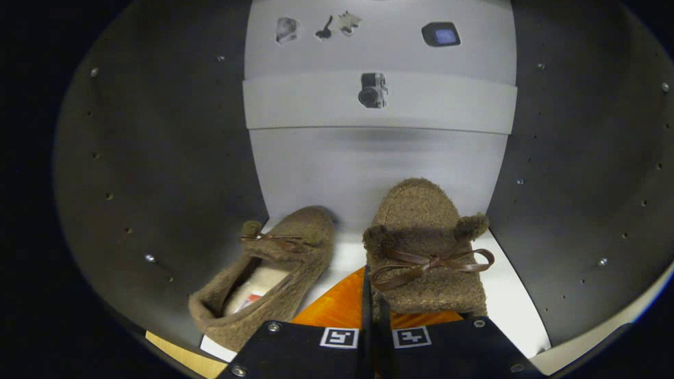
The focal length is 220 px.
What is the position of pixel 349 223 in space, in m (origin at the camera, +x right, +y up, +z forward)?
(0.017, -0.056, 0.317)

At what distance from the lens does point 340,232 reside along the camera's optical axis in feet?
1.034

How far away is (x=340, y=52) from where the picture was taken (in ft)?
0.671

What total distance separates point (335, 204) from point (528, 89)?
0.974 feet

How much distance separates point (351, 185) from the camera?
28.4 centimetres

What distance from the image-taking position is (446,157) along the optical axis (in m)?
0.245

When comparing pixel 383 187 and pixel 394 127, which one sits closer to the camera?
pixel 394 127

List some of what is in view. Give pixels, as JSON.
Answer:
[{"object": "shoe cabinet", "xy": [155, 147]}]

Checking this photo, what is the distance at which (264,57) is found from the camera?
216 mm

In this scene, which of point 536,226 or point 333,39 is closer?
point 536,226

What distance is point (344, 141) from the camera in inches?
10.04

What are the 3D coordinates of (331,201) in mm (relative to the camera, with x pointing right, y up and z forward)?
(-7, -19, 302)

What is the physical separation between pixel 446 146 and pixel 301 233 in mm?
199

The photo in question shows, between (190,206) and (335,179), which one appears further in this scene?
(335,179)

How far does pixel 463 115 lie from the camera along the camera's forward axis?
21.5cm

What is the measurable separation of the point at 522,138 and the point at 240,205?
353 mm

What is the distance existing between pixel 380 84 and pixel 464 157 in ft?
0.470

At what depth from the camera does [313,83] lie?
0.226 metres
